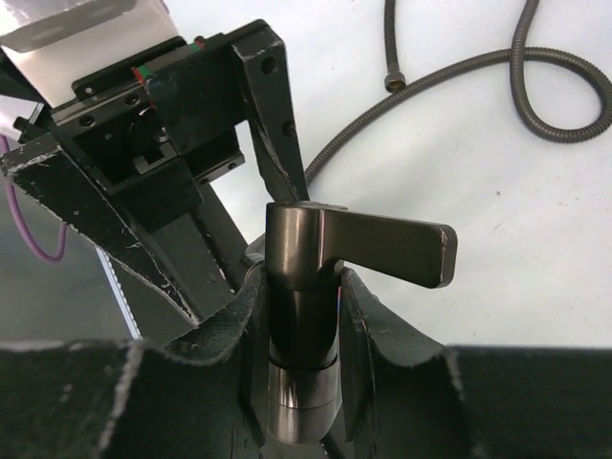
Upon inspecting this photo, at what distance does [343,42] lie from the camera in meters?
0.493

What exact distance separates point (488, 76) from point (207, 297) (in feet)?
1.337

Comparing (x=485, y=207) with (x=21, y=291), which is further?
(x=21, y=291)

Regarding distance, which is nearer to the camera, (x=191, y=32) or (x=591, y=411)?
(x=591, y=411)

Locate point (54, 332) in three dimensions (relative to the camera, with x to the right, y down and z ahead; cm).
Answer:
(-31.5, 12.3, 45.5)

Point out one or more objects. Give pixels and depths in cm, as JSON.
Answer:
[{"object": "lever", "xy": [391, 248], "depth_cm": 10.3}]

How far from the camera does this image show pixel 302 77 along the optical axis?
1.609 feet

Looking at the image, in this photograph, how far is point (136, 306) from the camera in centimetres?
43.5

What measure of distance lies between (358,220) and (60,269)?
0.504 metres

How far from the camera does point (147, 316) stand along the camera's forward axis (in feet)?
1.400

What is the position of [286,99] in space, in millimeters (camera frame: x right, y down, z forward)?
(-11, -64, 180)

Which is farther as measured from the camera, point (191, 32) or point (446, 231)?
point (191, 32)

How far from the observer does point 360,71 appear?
473 millimetres

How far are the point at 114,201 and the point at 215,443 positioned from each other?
5.17 inches

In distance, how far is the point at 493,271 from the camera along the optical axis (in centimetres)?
36.2

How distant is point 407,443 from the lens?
4.7 centimetres

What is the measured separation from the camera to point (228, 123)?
7.65 inches

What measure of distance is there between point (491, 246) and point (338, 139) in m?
0.204
